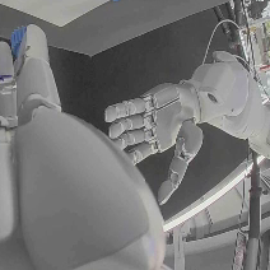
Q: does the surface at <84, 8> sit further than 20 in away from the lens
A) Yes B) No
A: B
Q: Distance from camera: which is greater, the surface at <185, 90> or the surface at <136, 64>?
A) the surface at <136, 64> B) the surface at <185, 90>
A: A
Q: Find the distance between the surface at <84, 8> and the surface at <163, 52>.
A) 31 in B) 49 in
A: A
